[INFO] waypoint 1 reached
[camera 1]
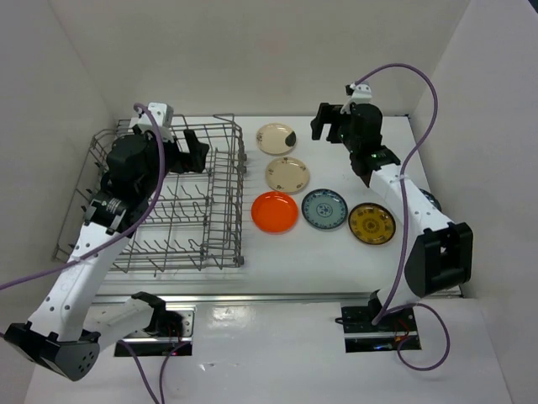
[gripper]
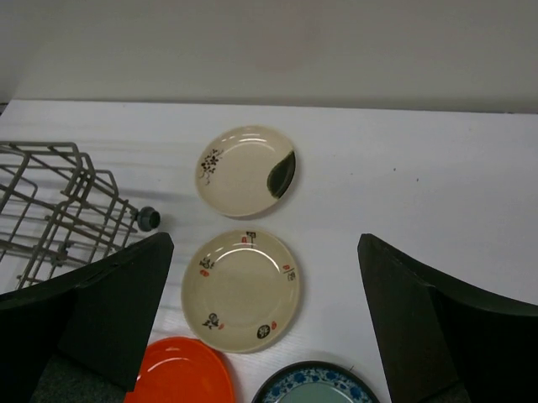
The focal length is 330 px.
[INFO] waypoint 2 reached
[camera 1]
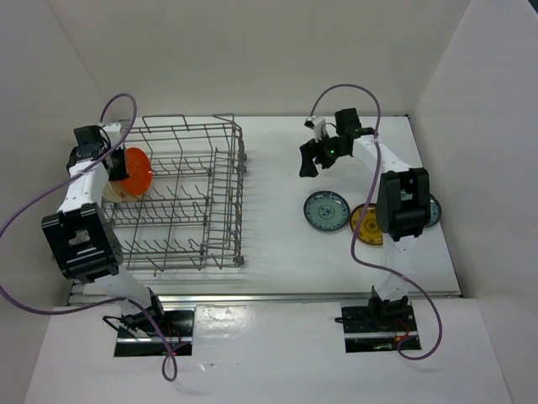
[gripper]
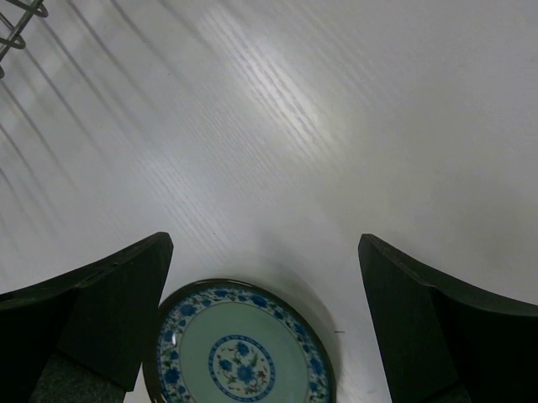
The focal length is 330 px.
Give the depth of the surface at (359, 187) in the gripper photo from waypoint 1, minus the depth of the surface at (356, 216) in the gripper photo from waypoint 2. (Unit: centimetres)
22.6cm
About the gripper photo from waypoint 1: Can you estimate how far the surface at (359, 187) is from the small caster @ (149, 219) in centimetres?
28.9cm
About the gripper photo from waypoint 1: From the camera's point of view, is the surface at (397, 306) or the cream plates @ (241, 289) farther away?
The cream plates @ (241, 289)
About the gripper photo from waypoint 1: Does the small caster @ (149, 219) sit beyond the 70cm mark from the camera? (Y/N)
N
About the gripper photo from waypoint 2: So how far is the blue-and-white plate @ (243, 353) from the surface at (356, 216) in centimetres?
13.4cm
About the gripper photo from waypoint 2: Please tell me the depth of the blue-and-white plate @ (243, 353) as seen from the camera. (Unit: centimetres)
24.8cm
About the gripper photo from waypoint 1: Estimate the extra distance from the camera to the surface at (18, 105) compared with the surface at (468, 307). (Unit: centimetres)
60.6cm
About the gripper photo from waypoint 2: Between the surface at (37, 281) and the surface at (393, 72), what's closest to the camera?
The surface at (393, 72)
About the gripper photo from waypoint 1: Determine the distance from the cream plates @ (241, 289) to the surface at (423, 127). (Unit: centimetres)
33.4cm
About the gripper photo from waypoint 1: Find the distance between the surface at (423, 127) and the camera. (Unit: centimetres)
46.2cm
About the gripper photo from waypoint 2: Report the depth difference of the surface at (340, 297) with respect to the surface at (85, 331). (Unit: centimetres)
14.3cm
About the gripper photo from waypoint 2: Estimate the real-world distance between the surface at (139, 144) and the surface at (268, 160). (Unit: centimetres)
10.7cm
